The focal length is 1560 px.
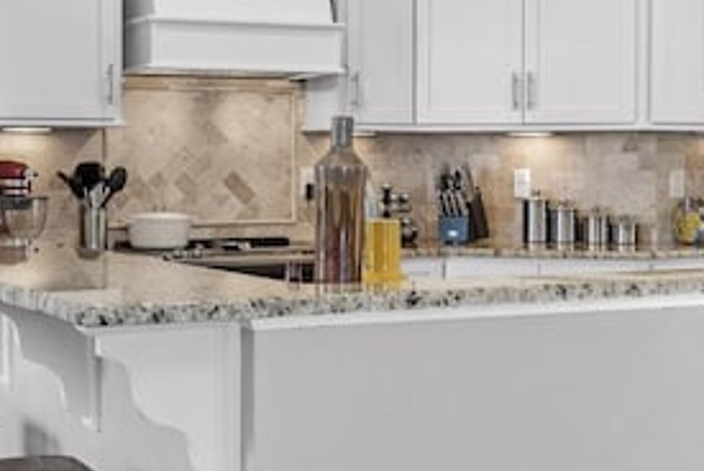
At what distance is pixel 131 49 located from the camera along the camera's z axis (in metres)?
5.52

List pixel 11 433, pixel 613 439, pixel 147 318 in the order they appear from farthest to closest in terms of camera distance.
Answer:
1. pixel 11 433
2. pixel 613 439
3. pixel 147 318

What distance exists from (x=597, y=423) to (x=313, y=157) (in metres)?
3.71

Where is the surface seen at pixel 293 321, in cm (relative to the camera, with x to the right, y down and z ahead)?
(-8, 12, 215)

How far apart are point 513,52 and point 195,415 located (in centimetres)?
378

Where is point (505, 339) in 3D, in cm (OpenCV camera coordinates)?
(23, 15, 233)

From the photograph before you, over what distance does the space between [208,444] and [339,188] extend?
0.44m

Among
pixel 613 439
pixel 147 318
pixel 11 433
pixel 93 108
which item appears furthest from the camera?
pixel 93 108

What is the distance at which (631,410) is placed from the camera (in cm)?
243

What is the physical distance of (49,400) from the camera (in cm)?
318

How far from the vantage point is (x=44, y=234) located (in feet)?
18.2

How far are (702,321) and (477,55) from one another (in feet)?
11.2

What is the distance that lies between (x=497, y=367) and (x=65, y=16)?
3.34 meters

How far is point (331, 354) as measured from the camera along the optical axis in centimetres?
219

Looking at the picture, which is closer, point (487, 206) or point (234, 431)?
point (234, 431)

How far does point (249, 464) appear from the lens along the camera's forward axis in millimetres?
2161

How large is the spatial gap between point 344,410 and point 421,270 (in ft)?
11.4

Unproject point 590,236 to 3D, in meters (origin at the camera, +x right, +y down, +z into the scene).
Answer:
(0.90, 0.00, 5.91)

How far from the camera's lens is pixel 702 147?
602cm

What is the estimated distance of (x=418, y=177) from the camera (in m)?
6.13

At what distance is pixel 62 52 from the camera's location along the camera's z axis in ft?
17.4

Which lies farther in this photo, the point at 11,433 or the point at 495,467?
the point at 11,433

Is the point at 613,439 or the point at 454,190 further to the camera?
the point at 454,190
